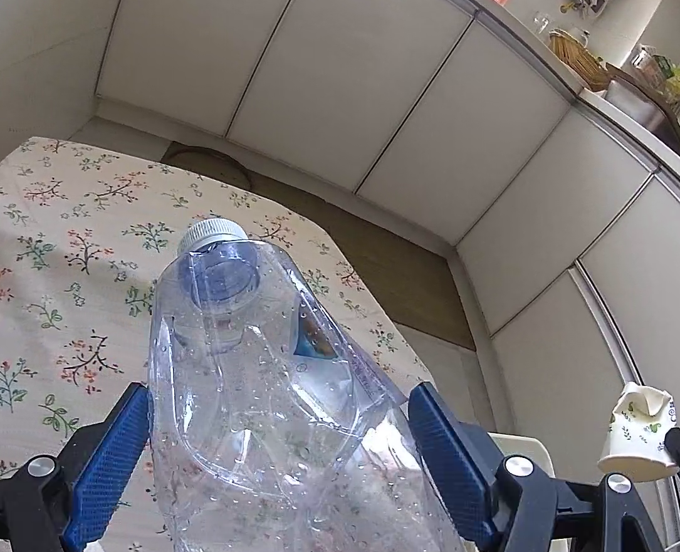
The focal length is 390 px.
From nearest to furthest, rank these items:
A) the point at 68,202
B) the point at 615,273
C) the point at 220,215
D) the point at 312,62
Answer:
the point at 68,202 < the point at 220,215 < the point at 615,273 < the point at 312,62

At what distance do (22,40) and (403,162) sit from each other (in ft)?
3.185

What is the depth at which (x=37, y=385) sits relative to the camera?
0.219m

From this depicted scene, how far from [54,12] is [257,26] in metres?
0.474

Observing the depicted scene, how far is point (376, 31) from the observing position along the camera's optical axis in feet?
2.622

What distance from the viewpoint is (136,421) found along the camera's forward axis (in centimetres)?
8.8

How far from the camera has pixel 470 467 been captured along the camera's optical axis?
7.5cm

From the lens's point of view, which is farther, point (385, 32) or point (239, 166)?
point (239, 166)

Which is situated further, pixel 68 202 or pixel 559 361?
pixel 559 361

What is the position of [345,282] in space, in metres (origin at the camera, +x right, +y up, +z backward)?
(0.008, -0.008, -0.515)

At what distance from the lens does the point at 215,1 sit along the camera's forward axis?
70.9 cm

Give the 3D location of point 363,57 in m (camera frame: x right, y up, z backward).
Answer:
(0.074, 0.538, -0.847)

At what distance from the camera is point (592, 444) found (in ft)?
2.003

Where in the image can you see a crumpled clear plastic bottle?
(276, 432)

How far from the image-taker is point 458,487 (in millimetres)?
77

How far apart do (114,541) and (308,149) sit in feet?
3.256

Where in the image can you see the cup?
(641, 432)

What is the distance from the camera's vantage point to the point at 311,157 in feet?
3.412

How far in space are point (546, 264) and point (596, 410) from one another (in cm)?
40.1
